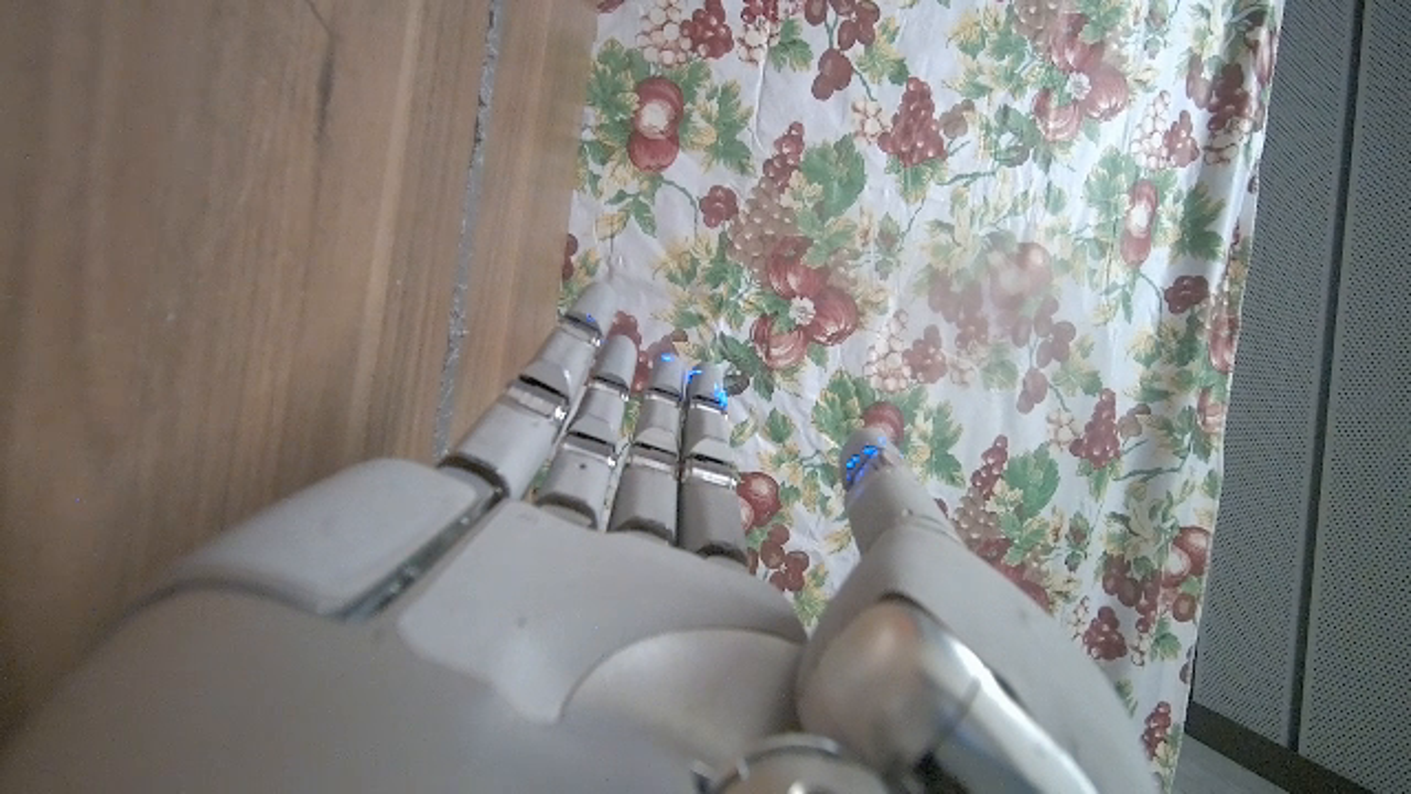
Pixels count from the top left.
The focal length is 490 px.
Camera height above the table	11 centimeters
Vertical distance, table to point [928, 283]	42 centimeters
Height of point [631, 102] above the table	5 centimeters
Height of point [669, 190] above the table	10 centimeters
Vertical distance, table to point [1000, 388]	53 centimeters
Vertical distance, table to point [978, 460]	51 centimeters
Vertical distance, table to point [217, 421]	0 centimeters
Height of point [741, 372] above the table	21 centimeters
